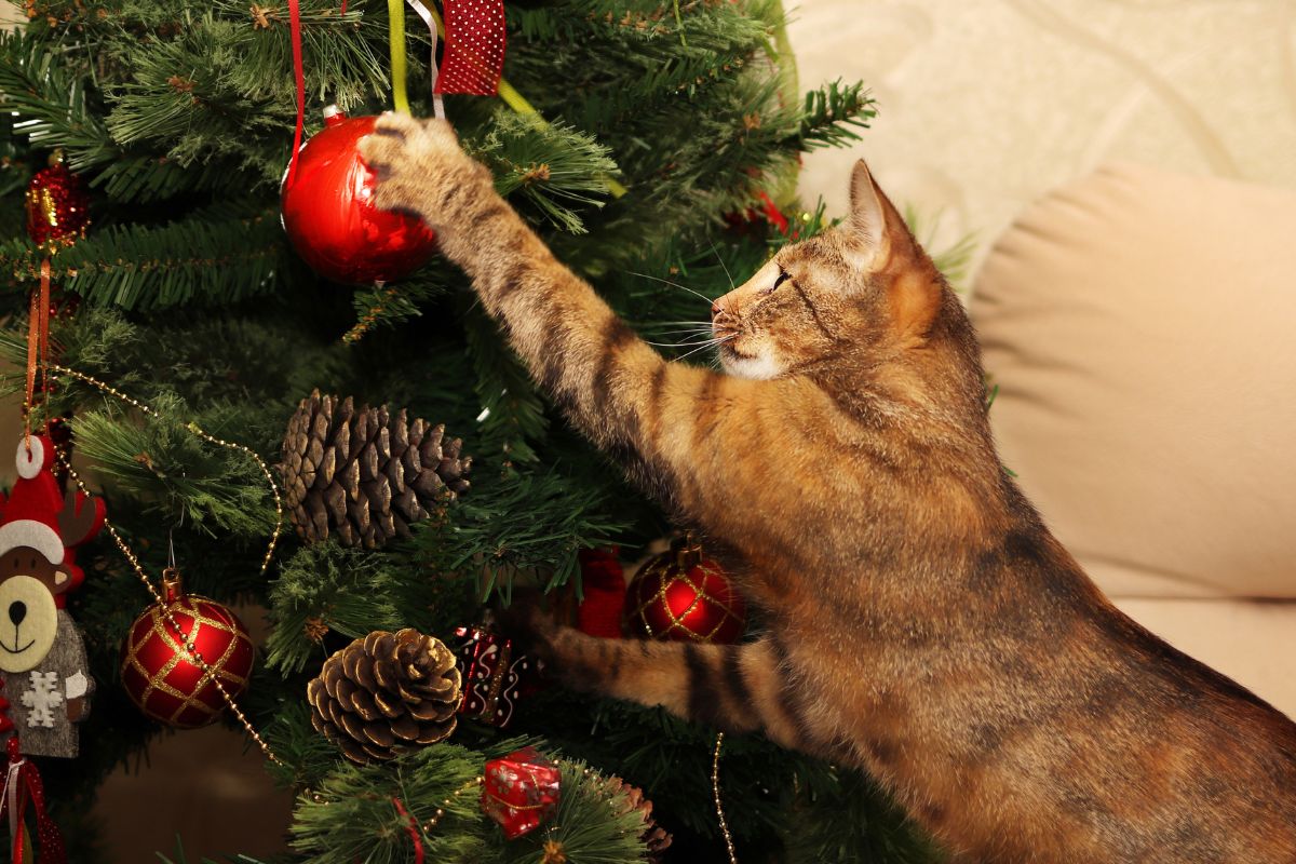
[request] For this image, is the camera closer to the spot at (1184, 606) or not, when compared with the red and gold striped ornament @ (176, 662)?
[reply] No.
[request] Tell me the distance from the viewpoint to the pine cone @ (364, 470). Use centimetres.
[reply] 64.4 cm.
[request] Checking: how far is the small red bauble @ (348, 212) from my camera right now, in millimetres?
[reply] 578 mm.
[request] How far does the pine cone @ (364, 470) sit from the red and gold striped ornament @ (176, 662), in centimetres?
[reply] 12.7 cm.
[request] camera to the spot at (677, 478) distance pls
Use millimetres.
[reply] 608 mm.
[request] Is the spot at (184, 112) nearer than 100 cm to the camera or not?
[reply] Yes.
